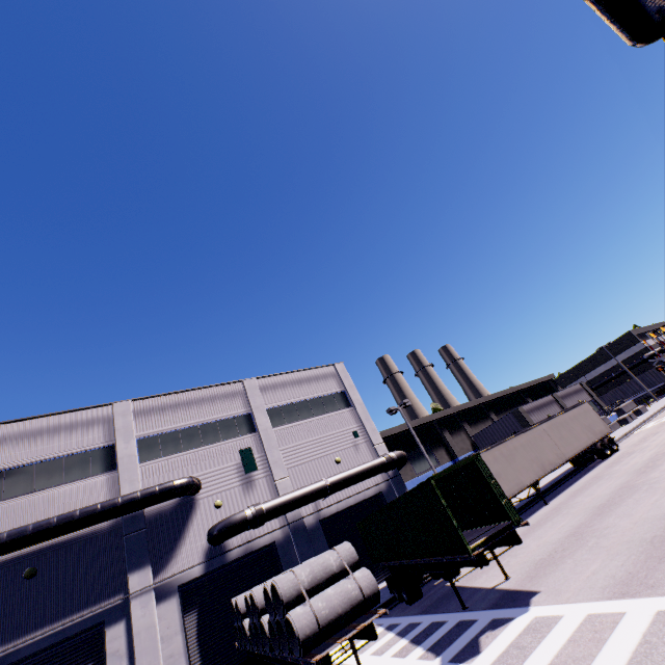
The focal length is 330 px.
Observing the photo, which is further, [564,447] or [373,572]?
[564,447]

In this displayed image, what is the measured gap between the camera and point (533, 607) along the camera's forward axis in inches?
329

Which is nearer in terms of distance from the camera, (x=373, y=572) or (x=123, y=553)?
(x=123, y=553)

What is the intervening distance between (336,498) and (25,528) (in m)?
15.6

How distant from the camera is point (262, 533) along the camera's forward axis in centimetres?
1888

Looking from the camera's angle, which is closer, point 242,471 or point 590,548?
point 590,548

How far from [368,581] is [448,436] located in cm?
3614

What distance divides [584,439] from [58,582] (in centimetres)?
3203

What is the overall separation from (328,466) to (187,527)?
9.16m

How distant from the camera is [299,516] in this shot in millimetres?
19953

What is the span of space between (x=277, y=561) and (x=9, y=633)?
1122cm

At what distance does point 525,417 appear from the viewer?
36.8 m

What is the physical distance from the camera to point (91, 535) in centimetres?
1617

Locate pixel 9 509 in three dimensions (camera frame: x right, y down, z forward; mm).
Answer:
(-15222, 8358, 15688)

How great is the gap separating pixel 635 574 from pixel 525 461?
1418 centimetres

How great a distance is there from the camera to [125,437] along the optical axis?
19172 millimetres

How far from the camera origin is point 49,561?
15094 millimetres

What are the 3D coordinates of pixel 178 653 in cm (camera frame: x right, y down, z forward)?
(-686, 1425, 1478)

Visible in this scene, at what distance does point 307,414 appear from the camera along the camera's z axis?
25.0 metres

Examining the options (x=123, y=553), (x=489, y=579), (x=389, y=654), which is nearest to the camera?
(x=389, y=654)

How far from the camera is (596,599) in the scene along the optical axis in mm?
7289

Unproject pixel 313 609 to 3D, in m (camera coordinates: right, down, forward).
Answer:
(-0.46, 6.56, 7.88)

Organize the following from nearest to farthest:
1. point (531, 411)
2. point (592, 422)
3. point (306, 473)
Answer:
point (306, 473) → point (592, 422) → point (531, 411)
